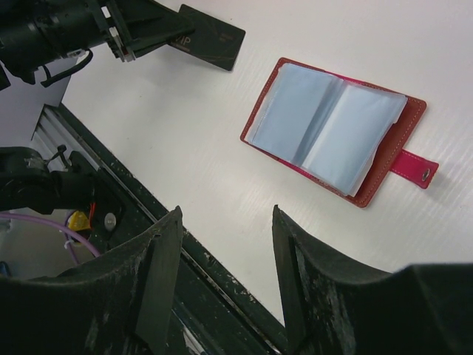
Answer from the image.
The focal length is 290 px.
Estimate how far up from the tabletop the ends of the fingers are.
16.2 centimeters
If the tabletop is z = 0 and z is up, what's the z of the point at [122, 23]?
11.2 centimeters
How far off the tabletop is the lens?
28.5 centimeters
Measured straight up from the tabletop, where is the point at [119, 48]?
10.6 centimeters
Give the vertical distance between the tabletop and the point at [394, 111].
1.9 centimeters
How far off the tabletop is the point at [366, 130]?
1.7 centimeters
